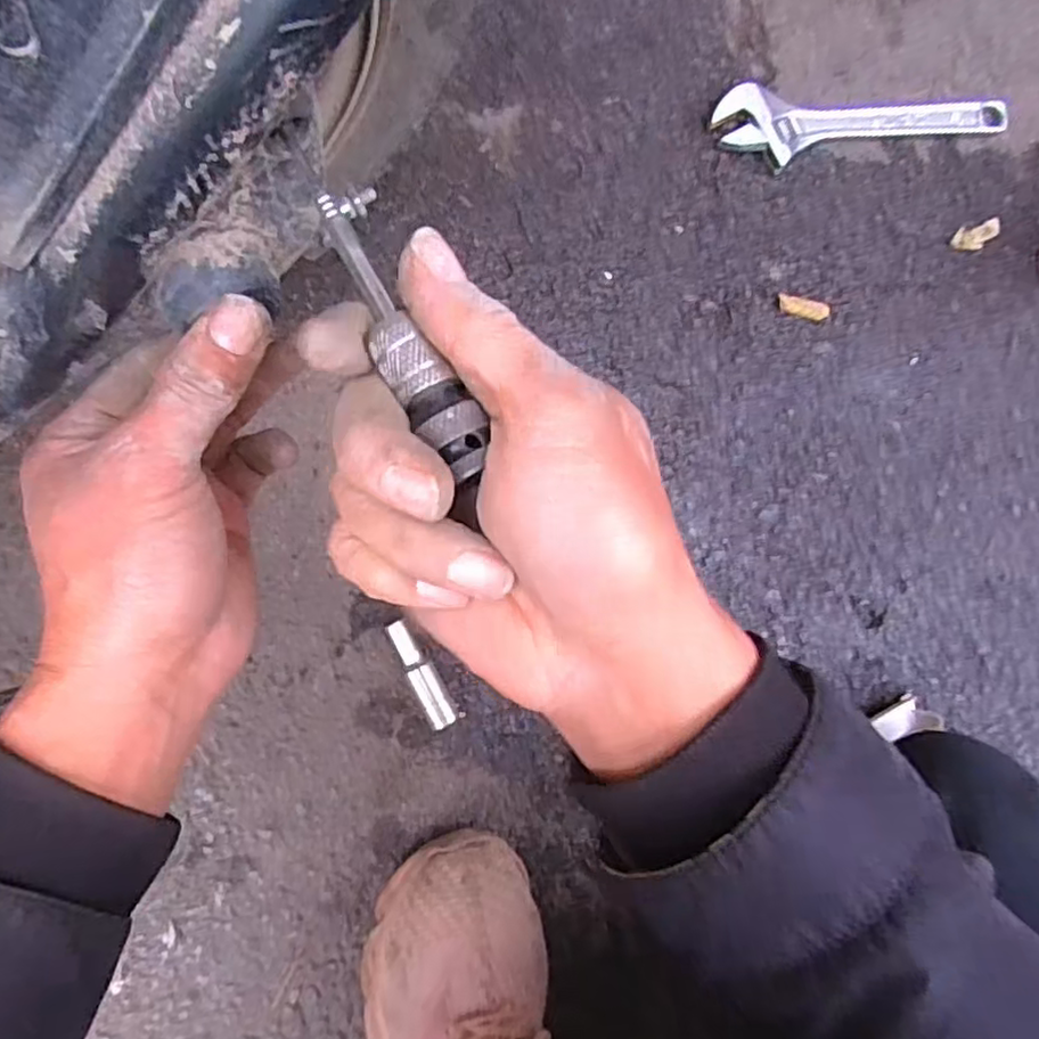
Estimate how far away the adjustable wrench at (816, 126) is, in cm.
55.5
